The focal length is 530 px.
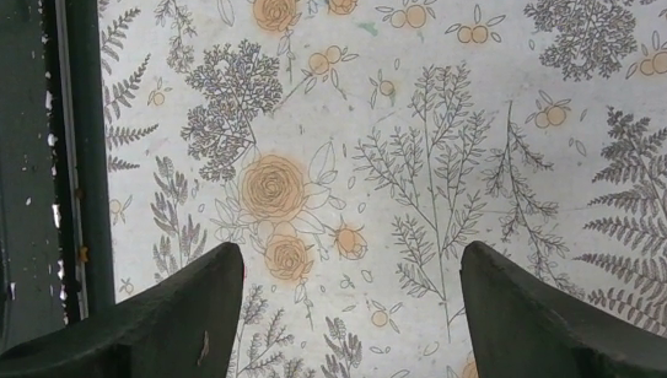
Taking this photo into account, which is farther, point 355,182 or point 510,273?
point 355,182

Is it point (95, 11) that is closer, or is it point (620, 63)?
point (620, 63)

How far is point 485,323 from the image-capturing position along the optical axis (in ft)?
0.40

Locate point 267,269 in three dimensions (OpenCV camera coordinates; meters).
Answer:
(-0.039, 0.048, 0.319)

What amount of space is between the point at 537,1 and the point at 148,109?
236 mm

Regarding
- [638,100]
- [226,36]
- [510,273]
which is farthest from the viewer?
[226,36]

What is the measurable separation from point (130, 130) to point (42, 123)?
62 mm

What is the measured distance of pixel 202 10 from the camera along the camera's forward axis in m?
0.32

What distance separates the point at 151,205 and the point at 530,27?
0.24 meters

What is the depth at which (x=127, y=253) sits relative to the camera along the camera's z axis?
0.34m

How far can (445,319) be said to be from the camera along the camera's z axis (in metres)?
0.30

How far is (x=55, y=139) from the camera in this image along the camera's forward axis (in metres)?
0.35

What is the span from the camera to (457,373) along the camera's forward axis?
0.30 metres

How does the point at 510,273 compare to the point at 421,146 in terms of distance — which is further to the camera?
the point at 421,146

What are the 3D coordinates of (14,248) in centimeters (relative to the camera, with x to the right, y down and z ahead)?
(-20.8, 3.9, 35.3)

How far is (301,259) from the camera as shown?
1.034ft

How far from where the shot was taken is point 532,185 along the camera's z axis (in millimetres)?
287

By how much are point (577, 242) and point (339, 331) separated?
14.3cm

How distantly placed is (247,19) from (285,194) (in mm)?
106

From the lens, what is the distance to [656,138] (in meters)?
0.27

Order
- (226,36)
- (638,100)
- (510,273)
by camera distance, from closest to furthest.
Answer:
(510,273), (638,100), (226,36)

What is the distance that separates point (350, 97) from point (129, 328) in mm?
235

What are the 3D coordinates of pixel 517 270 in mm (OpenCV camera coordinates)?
(39, 17, 112)
